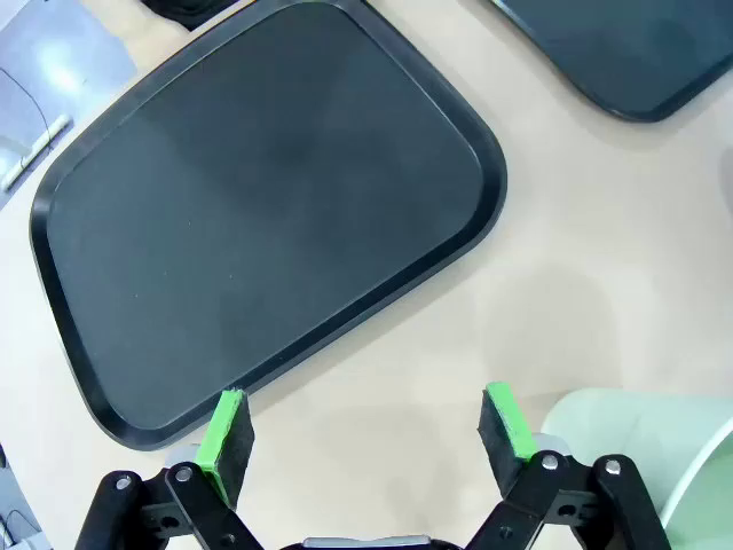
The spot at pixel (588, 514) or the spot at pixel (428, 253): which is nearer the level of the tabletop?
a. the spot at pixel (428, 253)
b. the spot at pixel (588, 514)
a. the spot at pixel (428, 253)
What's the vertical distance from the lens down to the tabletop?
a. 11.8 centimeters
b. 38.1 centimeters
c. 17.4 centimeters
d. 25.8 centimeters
d. 25.8 centimeters
